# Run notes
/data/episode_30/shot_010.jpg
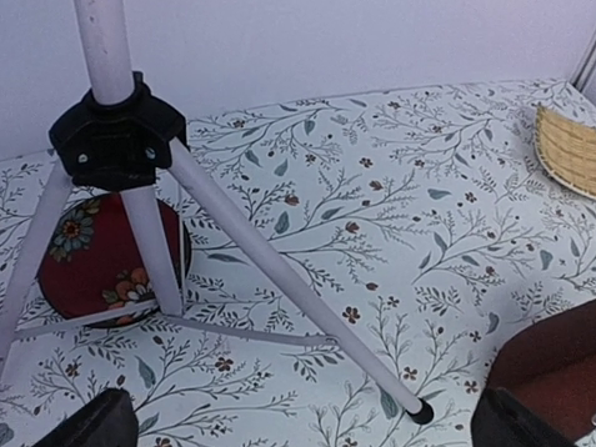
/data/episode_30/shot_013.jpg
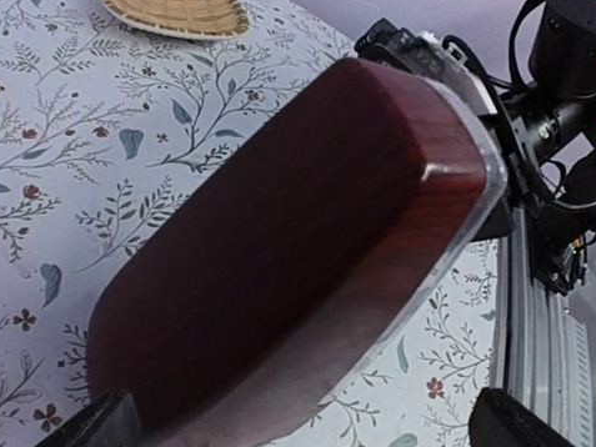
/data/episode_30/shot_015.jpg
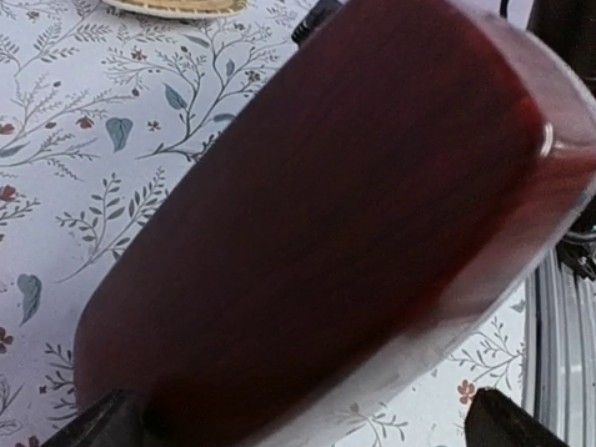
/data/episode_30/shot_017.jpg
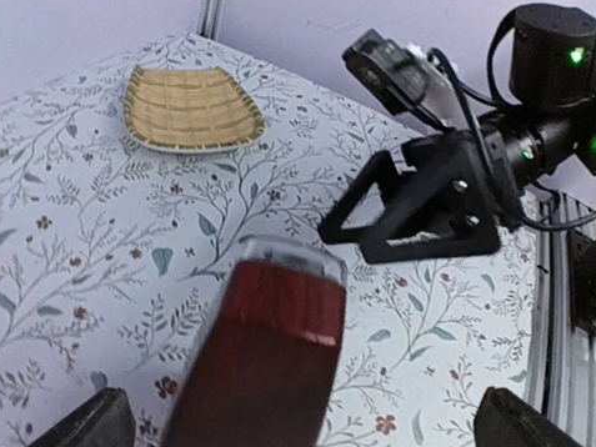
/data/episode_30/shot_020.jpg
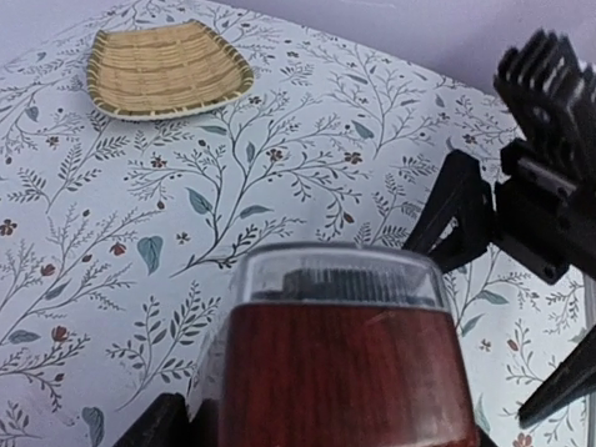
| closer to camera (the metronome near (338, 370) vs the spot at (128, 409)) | the metronome near (338, 370) |
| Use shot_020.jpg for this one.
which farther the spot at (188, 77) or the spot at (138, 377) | the spot at (188, 77) |
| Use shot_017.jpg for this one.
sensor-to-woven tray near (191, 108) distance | 53 centimeters |
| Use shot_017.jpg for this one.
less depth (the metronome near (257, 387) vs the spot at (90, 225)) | the metronome near (257, 387) |
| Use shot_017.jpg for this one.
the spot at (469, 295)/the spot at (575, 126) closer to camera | the spot at (575, 126) |
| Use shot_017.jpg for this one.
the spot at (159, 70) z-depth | 55 centimeters |
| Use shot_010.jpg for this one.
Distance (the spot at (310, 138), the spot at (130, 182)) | 39 centimeters |
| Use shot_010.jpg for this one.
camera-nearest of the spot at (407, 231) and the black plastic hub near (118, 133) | the black plastic hub near (118, 133) |
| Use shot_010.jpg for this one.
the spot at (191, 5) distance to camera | 43 centimeters |
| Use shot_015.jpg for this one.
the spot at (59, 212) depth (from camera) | 22 centimeters |
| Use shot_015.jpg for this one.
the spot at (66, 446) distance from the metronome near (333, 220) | 7 centimeters |
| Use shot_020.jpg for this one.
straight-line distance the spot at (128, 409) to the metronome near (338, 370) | 21 centimeters |
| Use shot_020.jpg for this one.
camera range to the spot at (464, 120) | 49 centimeters |
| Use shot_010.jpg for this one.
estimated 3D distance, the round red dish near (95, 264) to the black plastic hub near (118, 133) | 27 centimeters |
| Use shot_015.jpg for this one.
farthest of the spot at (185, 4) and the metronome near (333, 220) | the spot at (185, 4) |
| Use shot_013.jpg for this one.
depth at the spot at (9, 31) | 30 centimeters |
